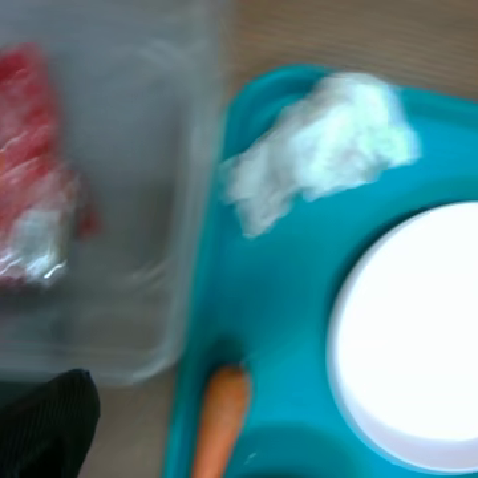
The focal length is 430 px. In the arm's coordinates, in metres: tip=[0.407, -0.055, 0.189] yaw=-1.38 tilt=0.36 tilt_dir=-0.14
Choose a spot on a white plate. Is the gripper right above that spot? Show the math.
White plate: pixel (466, 311)
Where the gripper would land: (266, 257)
Error right in the image ≈ 0.138 m
Error up in the image ≈ -0.038 m
Image right, in the arm's axes = (cos(yaw), sin(yaw)) = (cos(-1.38), sin(-1.38)) = (0.190, -0.982)
Image up, in the arm's axes = (-sin(yaw), cos(yaw)) = (0.982, 0.190)
Move = error right × image right + error up × image up = 0.138 × (0.190, -0.982) + (-0.038) × (0.982, 0.190) = (-0.011, -0.143) m
Target = tip + move = (0.407, -0.055) + (-0.011, -0.143) = (0.396, -0.198) m
Distance to move = √((-0.011)² + (-0.143)²) = 0.143 m
Lined up (within 0.02 m)? 0.143 ≥ 0.02, so no
